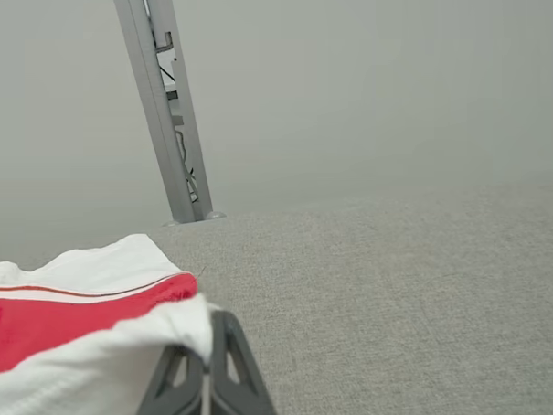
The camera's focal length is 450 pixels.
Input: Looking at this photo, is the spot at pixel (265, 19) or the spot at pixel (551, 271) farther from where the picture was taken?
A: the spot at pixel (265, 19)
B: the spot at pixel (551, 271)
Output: A
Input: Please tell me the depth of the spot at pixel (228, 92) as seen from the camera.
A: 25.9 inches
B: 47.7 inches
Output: A
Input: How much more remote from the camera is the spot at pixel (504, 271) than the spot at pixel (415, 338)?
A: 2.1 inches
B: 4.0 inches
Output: A
